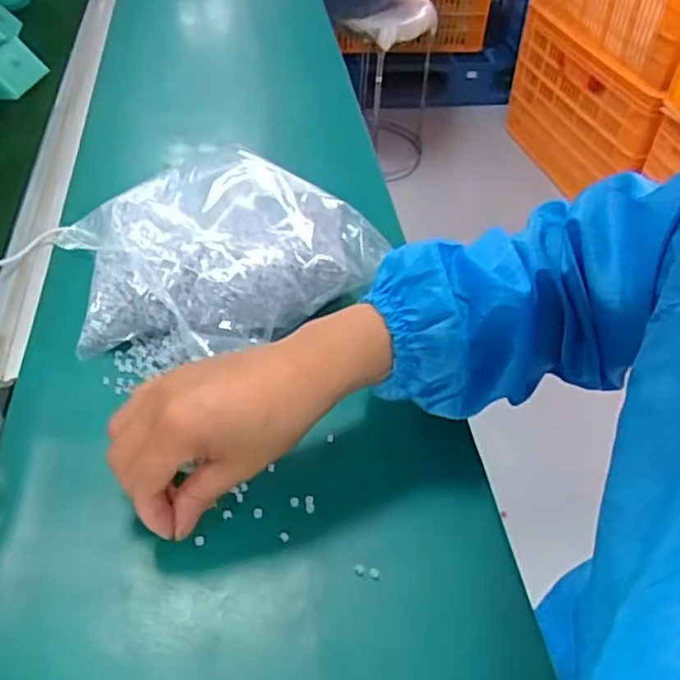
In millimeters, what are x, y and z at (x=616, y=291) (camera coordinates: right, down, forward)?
(146, -25, 346)

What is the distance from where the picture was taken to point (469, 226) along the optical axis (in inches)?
79.15

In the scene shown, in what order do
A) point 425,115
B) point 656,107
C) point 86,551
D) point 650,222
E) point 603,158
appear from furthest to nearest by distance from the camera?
point 425,115 > point 603,158 > point 656,107 > point 86,551 > point 650,222

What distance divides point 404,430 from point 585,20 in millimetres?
1728

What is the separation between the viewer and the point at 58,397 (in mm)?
440

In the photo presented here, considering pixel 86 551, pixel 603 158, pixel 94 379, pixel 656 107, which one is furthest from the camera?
pixel 603 158

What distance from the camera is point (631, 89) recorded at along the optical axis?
163.7 centimetres

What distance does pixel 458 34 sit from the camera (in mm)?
2240

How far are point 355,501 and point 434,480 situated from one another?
52mm

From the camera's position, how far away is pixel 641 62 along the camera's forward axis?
5.152ft

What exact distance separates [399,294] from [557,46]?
1.81 m

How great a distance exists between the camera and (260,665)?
329mm

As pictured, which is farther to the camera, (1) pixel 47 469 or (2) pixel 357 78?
(2) pixel 357 78

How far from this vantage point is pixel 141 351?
46.9 centimetres

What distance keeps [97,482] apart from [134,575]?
68 mm

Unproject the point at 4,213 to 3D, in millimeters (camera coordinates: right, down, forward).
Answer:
(-339, -128, 661)

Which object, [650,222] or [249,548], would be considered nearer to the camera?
[650,222]

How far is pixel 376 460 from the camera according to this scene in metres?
0.41

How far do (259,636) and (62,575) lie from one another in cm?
11.5

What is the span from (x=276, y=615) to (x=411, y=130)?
199.3 cm

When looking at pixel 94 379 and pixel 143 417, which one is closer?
pixel 143 417

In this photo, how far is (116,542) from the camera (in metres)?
0.37

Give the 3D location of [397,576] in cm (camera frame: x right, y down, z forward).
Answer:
(3.2, 13.1, 36.2)
